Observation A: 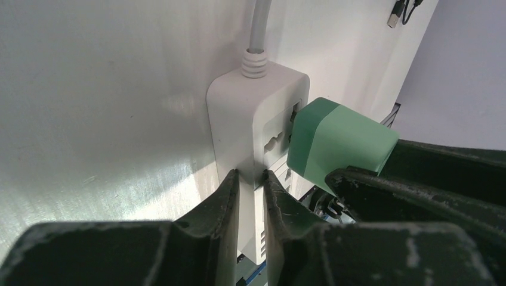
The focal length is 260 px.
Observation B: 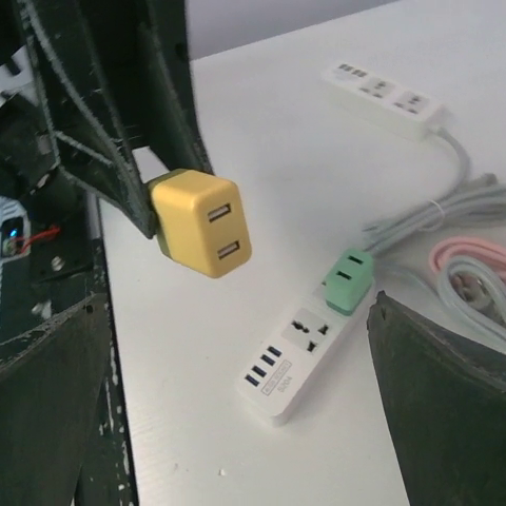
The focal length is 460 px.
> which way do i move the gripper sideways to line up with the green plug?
Right
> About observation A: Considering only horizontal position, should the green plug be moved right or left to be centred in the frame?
Left
